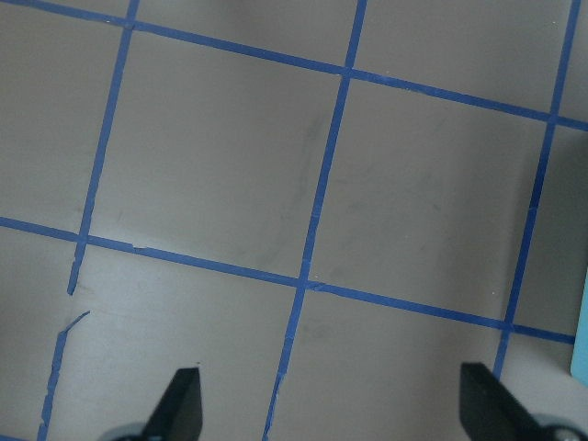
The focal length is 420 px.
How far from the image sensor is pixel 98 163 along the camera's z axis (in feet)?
1.518

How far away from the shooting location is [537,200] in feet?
1.559

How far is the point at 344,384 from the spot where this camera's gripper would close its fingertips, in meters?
0.344

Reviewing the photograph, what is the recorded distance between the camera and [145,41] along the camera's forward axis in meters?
0.461

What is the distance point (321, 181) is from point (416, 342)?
210 mm

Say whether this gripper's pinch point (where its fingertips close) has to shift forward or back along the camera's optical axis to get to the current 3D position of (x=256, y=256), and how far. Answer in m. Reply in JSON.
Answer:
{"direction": "forward", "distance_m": 0.310}

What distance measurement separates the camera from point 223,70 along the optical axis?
46.3 centimetres

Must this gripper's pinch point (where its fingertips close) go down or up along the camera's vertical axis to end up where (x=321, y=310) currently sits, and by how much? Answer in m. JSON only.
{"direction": "down", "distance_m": 0.043}

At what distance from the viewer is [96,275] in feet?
1.529

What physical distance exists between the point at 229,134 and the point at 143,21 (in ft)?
0.502

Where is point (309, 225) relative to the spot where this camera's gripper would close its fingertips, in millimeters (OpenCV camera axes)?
(0, -51, 311)

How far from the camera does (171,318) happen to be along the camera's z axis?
0.469 meters

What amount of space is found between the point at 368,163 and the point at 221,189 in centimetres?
16.5

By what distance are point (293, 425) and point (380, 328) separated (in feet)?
0.482

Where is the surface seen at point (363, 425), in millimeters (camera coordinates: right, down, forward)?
(72, 235, 478)

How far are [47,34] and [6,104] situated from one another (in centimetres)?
8.8

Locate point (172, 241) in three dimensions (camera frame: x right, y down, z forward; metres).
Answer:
(-0.140, 0.026, 0.467)

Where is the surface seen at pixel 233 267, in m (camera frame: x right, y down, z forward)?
(-0.073, 0.056, 0.469)

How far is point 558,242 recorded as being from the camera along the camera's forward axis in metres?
0.477

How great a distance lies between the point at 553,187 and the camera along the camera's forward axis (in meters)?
0.475

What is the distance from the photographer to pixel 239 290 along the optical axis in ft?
1.543

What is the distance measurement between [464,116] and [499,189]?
0.091 metres
